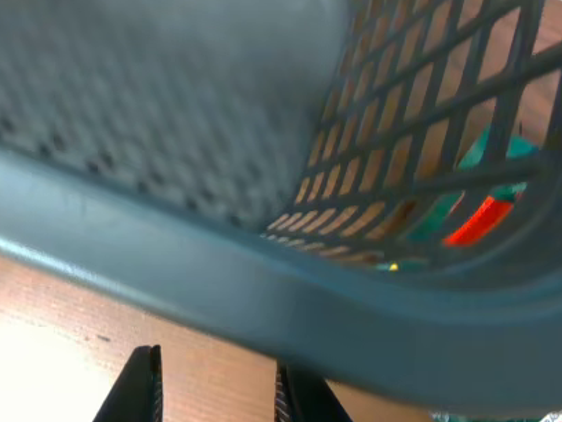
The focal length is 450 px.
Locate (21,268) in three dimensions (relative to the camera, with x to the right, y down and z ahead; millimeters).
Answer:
(-192, 42, 308)

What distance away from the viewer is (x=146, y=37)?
12.26 inches

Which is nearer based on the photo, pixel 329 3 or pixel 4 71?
pixel 4 71

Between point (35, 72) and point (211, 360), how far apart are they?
0.243 metres

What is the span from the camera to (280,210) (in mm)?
312

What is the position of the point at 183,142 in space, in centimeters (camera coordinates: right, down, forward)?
(-6.8, -4.7, 30.5)

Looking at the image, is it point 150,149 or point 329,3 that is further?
point 329,3

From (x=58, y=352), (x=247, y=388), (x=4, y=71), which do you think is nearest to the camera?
(x=4, y=71)

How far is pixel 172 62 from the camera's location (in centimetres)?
31.3

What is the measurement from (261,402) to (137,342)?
10.5 cm

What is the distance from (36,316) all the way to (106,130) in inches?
5.77

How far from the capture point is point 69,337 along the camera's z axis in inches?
12.24

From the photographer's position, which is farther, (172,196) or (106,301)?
(106,301)

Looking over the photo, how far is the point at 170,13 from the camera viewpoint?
12.52 inches

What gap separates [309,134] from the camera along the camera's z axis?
12.84 inches

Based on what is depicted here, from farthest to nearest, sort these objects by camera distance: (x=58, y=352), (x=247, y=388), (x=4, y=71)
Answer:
(x=247, y=388) → (x=58, y=352) → (x=4, y=71)

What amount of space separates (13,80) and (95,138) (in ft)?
0.228

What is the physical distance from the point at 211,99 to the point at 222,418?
0.772ft

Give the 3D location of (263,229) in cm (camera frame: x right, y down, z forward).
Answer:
(-1.3, 1.3, 30.7)

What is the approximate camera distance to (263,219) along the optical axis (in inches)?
12.12

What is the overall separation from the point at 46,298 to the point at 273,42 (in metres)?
0.253

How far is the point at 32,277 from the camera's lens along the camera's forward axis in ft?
1.016

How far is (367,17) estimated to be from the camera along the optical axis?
33.7cm
